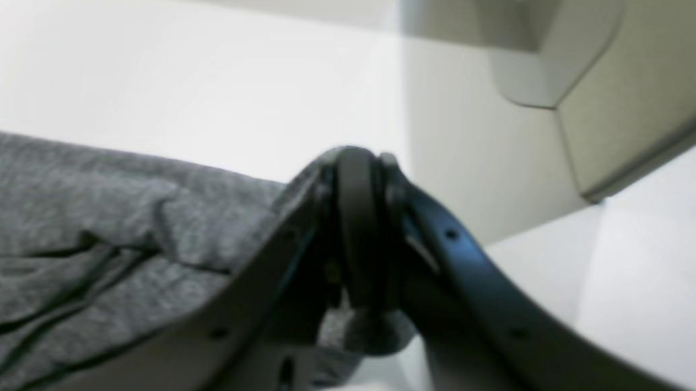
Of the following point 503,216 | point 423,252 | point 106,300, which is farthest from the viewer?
point 503,216

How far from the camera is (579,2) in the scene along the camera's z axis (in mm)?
337

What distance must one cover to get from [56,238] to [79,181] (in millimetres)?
38

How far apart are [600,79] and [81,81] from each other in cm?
42.9

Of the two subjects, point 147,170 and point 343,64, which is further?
point 343,64

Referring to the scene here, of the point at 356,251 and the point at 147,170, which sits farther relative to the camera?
the point at 147,170

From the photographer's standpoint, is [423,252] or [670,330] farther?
[670,330]

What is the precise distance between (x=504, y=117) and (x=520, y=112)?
0.071ft

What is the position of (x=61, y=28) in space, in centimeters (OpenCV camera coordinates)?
(-24.7, -14.4, 33.8)

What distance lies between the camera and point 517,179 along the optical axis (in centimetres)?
31.8

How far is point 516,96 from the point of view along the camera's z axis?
1.208 ft

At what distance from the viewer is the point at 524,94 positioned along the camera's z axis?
37.1 centimetres

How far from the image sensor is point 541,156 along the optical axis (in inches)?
13.18

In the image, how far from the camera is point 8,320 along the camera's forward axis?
0.205 metres

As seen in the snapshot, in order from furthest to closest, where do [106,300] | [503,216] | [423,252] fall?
1. [503,216]
2. [106,300]
3. [423,252]

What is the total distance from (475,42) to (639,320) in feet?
1.010

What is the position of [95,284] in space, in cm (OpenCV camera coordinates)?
(-14.6, 5.2, 22.2)

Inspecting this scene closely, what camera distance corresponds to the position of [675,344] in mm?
260

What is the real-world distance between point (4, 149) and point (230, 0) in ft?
0.771

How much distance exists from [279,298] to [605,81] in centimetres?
34.3

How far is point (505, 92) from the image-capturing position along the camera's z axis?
0.369 meters

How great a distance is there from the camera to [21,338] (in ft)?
0.664

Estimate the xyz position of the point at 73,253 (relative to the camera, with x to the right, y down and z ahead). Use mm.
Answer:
(-163, 35, 229)
